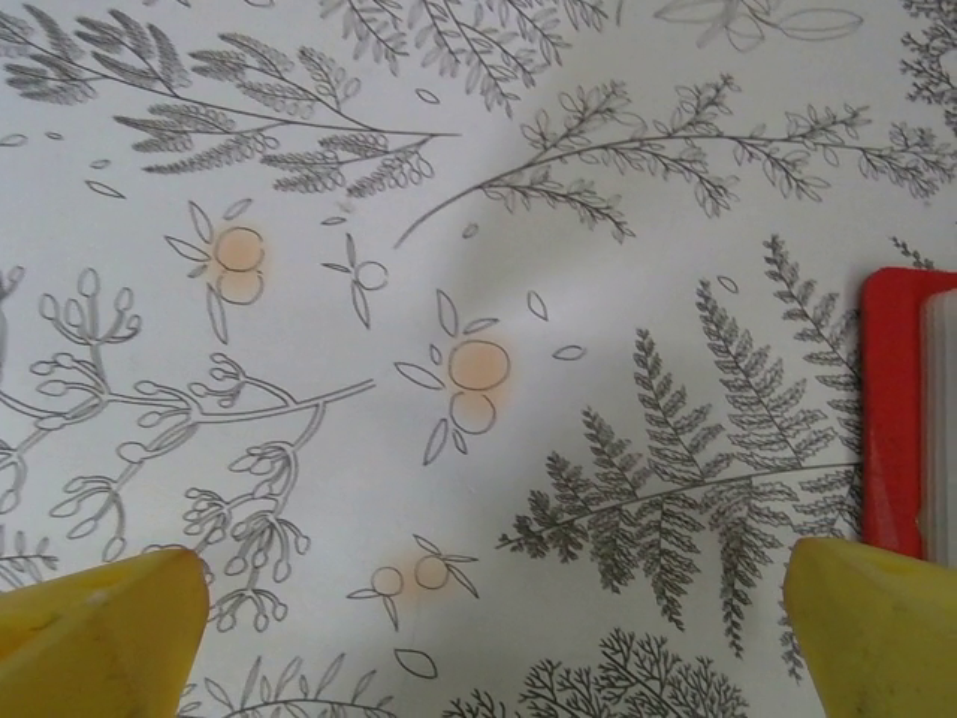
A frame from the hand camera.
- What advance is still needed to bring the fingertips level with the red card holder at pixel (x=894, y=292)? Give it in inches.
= 2
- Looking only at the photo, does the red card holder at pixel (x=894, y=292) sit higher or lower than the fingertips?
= higher
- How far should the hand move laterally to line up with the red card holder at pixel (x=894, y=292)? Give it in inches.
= 3 right
